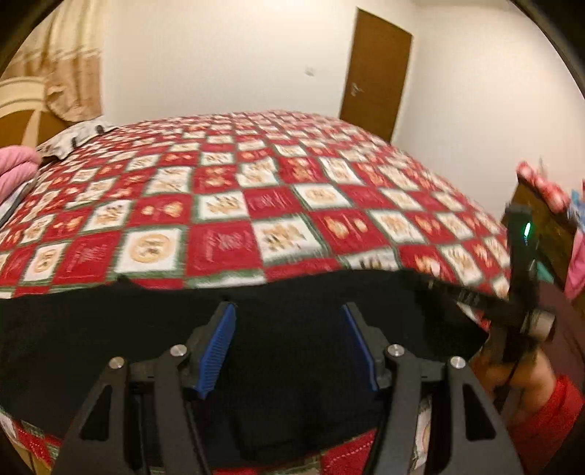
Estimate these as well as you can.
What depth would a depth sensor at the camera report for the spot at [340, 247]?
[A] 16.3 cm
[B] 27.6 cm

B

Is the black pants at [110, 336] or is the bed at [278, 205] the farther one from the camera?
[A] the bed
[B] the black pants

A

Range to the spot at [207, 75]?
[A] 156.9 cm
[B] 292.8 cm

A

How far into the scene is the spot at [430, 266], counting from the camera?
[A] 55.6 cm
[B] 27.4 cm
[C] 13.5 cm
[D] 6.6 cm

B

Guess how far the spot at [405, 133] is from the lens.
[A] 235.7 cm
[B] 777.0 cm
[C] 427.9 cm

A

Depth-wise, the spot at [196, 98] or the spot at [180, 228]: which comes first?
[A] the spot at [180, 228]
[B] the spot at [196, 98]

A

